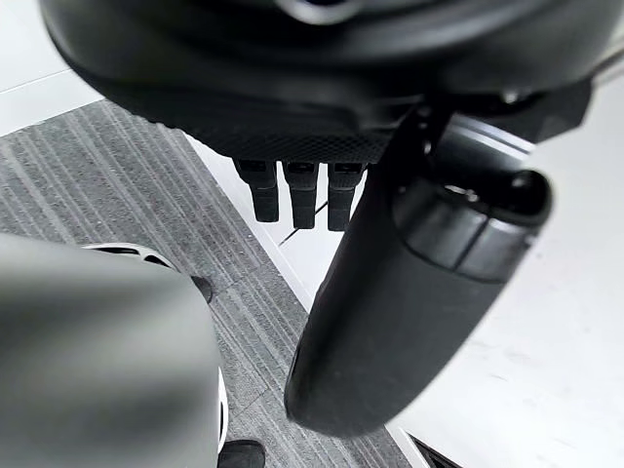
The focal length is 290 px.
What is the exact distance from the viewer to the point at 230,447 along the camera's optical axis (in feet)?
1.758

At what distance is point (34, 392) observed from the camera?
115 mm

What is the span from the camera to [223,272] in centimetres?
58.6

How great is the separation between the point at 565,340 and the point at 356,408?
176mm

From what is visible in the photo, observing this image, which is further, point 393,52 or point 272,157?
point 272,157

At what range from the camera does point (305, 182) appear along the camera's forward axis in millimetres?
128

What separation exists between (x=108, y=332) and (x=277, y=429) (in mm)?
551

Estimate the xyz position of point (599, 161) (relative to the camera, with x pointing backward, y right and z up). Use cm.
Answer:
(-11.4, 10.8, 3.5)

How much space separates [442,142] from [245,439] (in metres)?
0.646

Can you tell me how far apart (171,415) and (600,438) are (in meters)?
0.262

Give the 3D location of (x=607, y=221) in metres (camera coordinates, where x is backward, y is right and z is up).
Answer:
(-0.123, 0.120, 0.011)

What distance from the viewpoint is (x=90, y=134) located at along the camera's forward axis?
54.4 centimetres

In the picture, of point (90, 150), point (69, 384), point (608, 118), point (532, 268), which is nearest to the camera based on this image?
point (608, 118)

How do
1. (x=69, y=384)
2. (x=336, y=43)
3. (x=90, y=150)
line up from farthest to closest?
(x=90, y=150)
(x=69, y=384)
(x=336, y=43)

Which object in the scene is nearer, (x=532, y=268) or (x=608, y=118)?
(x=608, y=118)

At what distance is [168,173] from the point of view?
582 mm

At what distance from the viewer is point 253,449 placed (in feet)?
1.789

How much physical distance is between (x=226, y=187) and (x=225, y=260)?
14.9cm

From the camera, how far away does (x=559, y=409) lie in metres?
0.206

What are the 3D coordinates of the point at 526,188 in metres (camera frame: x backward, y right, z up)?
(-0.042, 0.029, 0.009)

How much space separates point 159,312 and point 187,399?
0.141ft

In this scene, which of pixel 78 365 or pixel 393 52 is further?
pixel 78 365

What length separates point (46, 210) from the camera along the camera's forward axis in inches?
19.66
